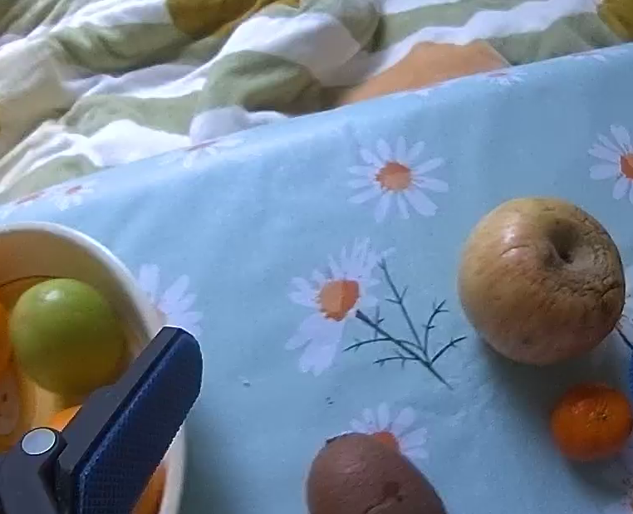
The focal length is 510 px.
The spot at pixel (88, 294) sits 0.21m from the camera.
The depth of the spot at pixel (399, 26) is 0.59m.
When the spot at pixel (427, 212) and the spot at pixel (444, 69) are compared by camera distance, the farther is the spot at pixel (444, 69).
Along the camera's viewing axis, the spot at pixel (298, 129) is 0.29m out.
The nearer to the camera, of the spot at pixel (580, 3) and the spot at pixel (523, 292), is the spot at pixel (523, 292).
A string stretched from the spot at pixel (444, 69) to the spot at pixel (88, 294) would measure 0.42m.
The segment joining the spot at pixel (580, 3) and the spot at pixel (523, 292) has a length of 0.51m.
